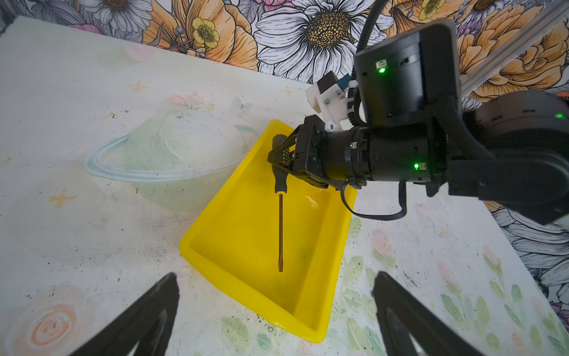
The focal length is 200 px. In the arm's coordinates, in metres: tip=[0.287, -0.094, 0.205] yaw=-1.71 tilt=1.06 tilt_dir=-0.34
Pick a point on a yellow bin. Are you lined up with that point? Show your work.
Yellow bin: pixel (230, 242)
Where the gripper would land, going straight down: (237, 295)
Offset right in the picture ≈ -0.007 m
Offset up in the picture ≈ 0.063 m
Picture right, in the arm's axes = (cos(yaw), sin(yaw)) = (cos(-1.71), sin(-1.71)) = (-0.139, -0.990)
Picture up, in the arm's axes = (-sin(yaw), cos(yaw)) = (0.990, -0.139)
Move = offset right · picture right + offset up · picture up = -0.007 · (-0.139, -0.990) + 0.063 · (0.990, -0.139) = (0.063, -0.002) m
Target = tip + move = (0.287, -0.094) + (0.063, -0.002) = (0.350, -0.096) m
Distance to move = √(0.063² + (-0.002)²) = 0.063 m
Lined up (within 0.02 m)? 0.063 ≥ 0.02, so no
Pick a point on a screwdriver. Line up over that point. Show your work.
Screwdriver: pixel (279, 173)
Where the gripper would land, going straight down: (237, 295)
Offset right in the picture ≈ 0.038 m
Offset up in the picture ≈ 0.128 m
Picture right, in the arm's axes = (cos(yaw), sin(yaw)) = (cos(-1.71), sin(-1.71)) = (-0.139, -0.990)
Picture up, in the arm's axes = (-sin(yaw), cos(yaw)) = (0.990, -0.139)
Move = offset right · picture right + offset up · picture up = 0.038 · (-0.139, -0.990) + 0.128 · (0.990, -0.139) = (0.121, -0.055) m
Target = tip + move = (0.287, -0.094) + (0.121, -0.055) = (0.408, -0.149) m
Distance to move = √(0.121² + (-0.055)²) = 0.133 m
Lined up already (within 0.02 m)? 0.133 ≥ 0.02, so no
